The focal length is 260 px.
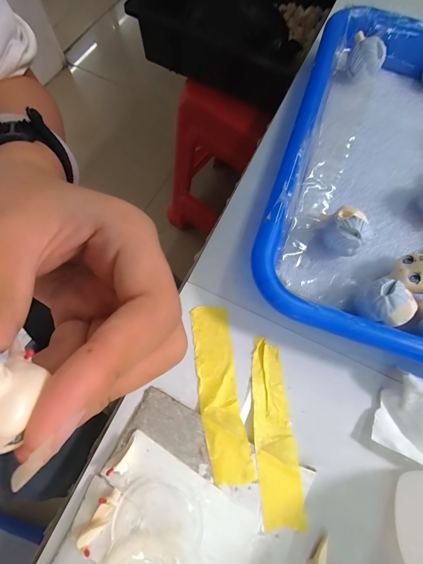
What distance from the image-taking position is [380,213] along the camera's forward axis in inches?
6.42

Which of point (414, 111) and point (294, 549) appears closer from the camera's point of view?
point (294, 549)

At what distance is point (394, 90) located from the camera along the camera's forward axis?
0.194 metres

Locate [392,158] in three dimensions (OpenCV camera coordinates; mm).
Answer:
(123, -84, 174)

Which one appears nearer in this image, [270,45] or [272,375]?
[272,375]

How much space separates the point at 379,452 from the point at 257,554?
7.5 cm

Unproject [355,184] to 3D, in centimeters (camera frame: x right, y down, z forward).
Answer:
(9.3, -6.3, 16.6)

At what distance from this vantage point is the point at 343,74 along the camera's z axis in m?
0.196

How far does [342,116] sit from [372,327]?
0.158 meters

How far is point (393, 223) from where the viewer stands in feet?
0.527

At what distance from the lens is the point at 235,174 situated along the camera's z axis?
2.064ft

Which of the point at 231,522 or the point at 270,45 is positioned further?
the point at 270,45

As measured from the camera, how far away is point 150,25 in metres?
0.496

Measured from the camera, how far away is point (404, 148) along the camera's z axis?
177 millimetres

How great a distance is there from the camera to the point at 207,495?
115 millimetres

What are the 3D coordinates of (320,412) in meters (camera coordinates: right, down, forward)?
(0.057, 0.068, 0.134)

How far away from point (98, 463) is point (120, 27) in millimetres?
2583

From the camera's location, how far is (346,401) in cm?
13.6

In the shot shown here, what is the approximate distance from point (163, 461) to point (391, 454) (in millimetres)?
115

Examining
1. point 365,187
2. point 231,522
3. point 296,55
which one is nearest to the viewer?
point 231,522

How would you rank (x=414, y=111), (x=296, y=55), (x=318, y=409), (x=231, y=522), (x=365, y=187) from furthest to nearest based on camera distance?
(x=296, y=55), (x=414, y=111), (x=365, y=187), (x=318, y=409), (x=231, y=522)

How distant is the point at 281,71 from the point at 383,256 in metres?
0.456

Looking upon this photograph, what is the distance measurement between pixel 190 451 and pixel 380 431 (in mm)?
94
